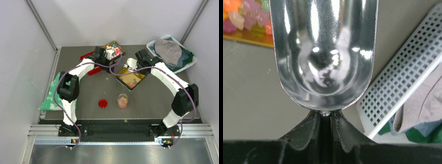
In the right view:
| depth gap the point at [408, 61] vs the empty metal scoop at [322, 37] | 0.229 metres. |
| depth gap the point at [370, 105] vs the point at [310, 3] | 0.263 metres. |
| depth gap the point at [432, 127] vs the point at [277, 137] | 0.082 metres. |
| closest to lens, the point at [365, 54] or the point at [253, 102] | The point at [365, 54]. |
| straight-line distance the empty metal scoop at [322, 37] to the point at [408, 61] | 0.273 metres. |
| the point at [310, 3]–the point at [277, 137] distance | 0.327 metres. |
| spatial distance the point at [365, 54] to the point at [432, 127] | 0.431 metres. |
